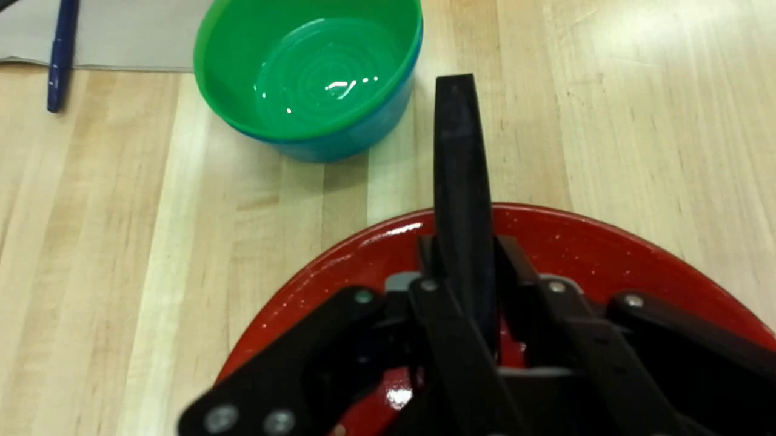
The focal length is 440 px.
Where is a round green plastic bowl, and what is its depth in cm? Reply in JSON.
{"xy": [327, 66], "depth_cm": 26.6}
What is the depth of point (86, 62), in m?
0.324
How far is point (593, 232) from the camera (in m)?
0.199
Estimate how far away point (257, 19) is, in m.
0.260
